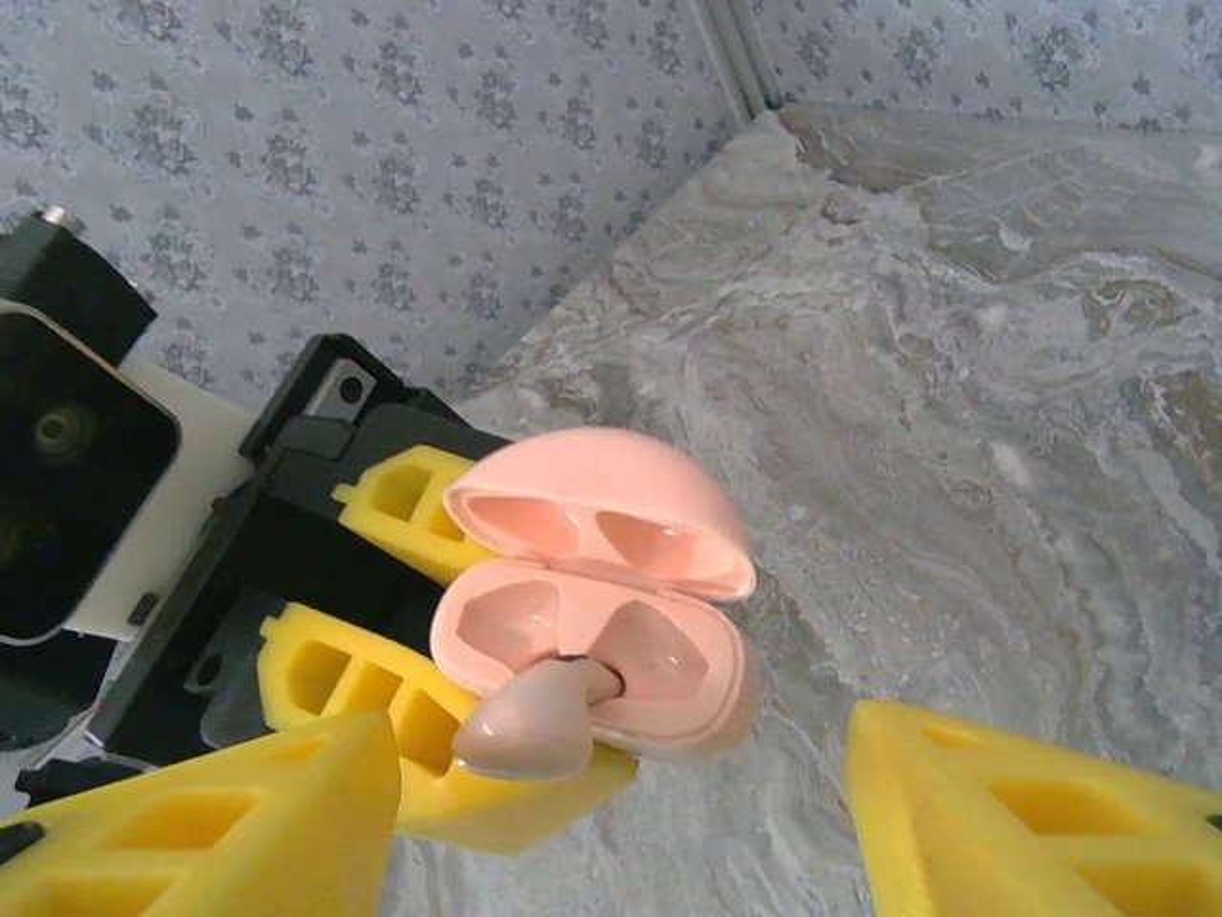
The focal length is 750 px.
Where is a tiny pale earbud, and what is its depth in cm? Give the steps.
Position in the image: (527, 730)
Edge pixels: (507, 778), (568, 657)
Size in pixels = √((568 - 507)² + (778 - 657)²) = 136 px
Physical size ≈ 1.7 cm
Distance from the camera = focal length · physical size / size in pixels = 750 · 1.7 / 136 = 9.4 cm
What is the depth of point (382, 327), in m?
0.682
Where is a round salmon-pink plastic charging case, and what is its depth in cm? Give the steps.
Position in the image: (617, 539)
Edge pixels: (595, 428), (595, 738)
Size in pixels = 738 - 428 = 310 px
Physical size ≈ 4.3 cm
Distance from the camera = focal length · physical size / size in pixels = 750 · 4.3 / 310 = 10.4 cm
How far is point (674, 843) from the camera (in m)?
0.353
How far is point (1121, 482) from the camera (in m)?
0.355
